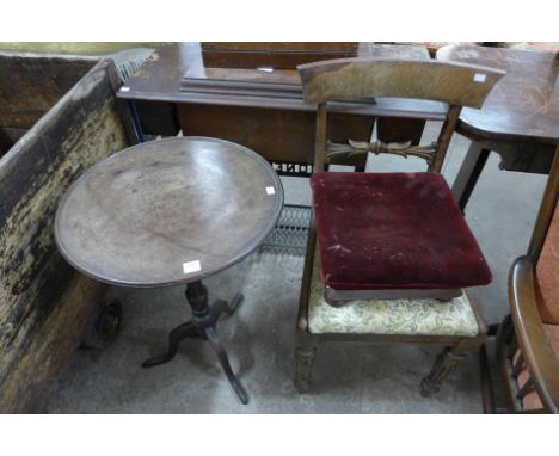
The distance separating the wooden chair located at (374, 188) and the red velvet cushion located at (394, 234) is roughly 171 millimetres.
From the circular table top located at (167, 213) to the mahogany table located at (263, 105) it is 419 millimetres.
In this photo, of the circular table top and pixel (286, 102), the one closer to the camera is the circular table top.
